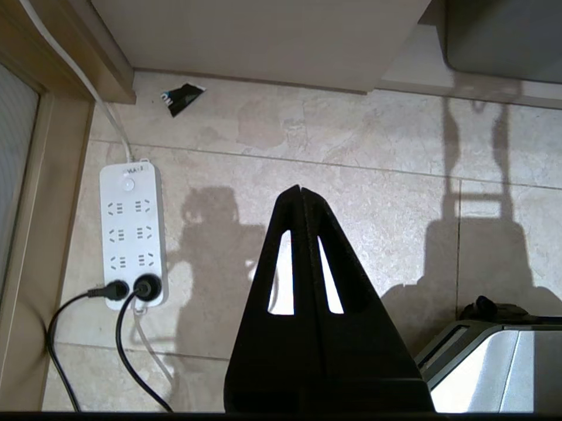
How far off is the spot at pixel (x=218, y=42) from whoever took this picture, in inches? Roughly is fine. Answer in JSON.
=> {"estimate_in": 21}
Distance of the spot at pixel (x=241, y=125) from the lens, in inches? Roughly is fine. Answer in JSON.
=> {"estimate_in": 25}
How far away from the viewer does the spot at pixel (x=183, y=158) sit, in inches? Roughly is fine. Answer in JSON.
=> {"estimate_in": 25}
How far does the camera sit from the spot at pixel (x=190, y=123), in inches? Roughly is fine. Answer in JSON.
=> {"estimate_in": 25}
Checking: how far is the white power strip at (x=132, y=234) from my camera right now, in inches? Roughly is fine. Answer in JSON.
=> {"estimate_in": 22}
